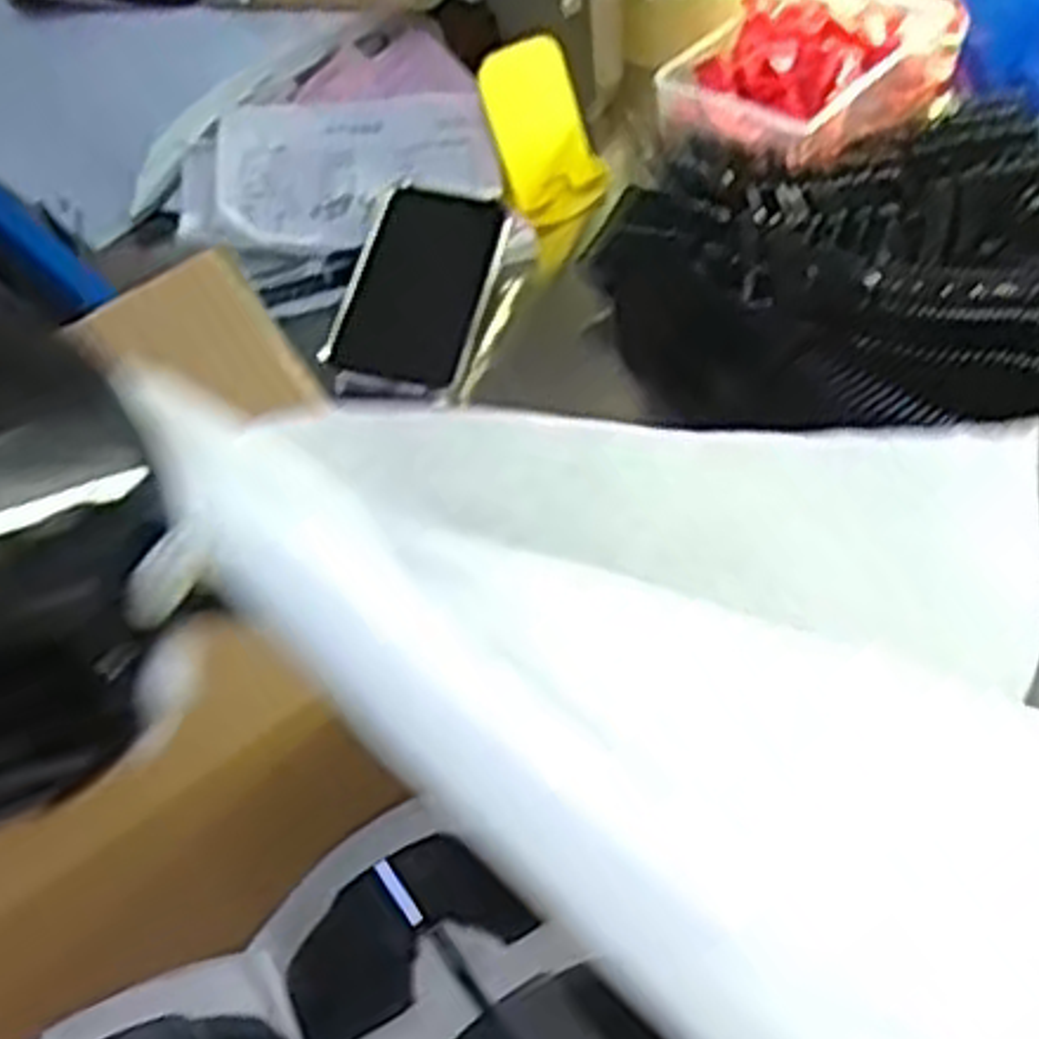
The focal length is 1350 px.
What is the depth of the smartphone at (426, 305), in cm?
75.0
